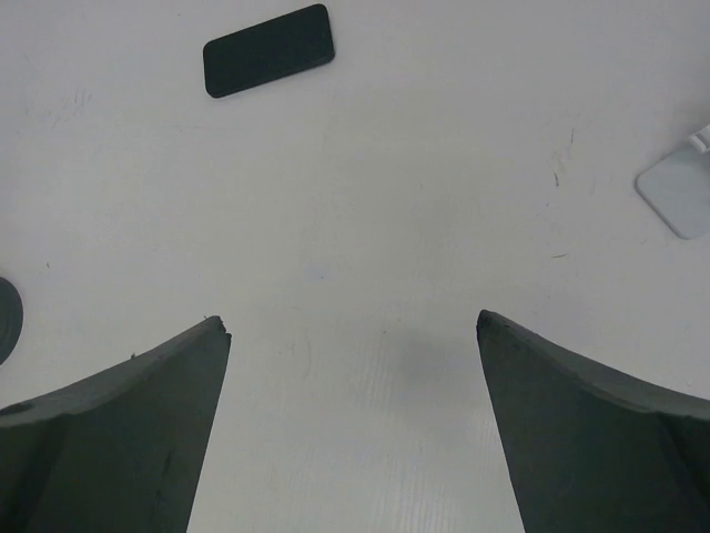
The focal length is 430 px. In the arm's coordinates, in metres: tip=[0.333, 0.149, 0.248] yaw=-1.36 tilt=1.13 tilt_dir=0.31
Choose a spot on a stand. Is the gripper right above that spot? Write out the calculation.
Stand: at (680, 194)
Where the gripper would land: (414, 354)
Error right in the picture ≈ 0.222 m
Error up in the picture ≈ 0.124 m
Picture right, in the arm's axes = (cos(yaw), sin(yaw)) = (cos(-1.36), sin(-1.36)) = (0.209, -0.978)
Picture up, in the arm's axes = (-sin(yaw), cos(yaw)) = (0.978, 0.209)
Move = error right × picture right + error up × picture up = 0.222 × (0.209, -0.978) + 0.124 × (0.978, 0.209) = (0.168, -0.191) m
Goal = tip + move = (0.333, 0.149) + (0.168, -0.191) = (0.501, -0.042) m
Distance to move = √(0.168² + (-0.191)²) = 0.254 m
Lined up (within 0.02 m)? 0.254 ≥ 0.02, so no
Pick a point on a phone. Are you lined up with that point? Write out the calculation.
Phone: at (267, 51)
Where the gripper would land: (414, 354)
Error right in the picture ≈ -0.143 m
Error up in the picture ≈ 0.320 m
Picture right, in the arm's axes = (cos(yaw), sin(yaw)) = (cos(-1.36), sin(-1.36)) = (0.209, -0.978)
Picture up, in the arm's axes = (-sin(yaw), cos(yaw)) = (0.978, 0.209)
Move = error right × picture right + error up × picture up = -0.143 × (0.209, -0.978) + 0.320 × (0.978, 0.209) = (0.283, 0.207) m
Goal = tip + move = (0.333, 0.149) + (0.283, 0.207) = (0.616, 0.356) m
Distance to move = √(0.283² + 0.207²) = 0.351 m
Lined up (within 0.02 m)? 0.351 ≥ 0.02, so no
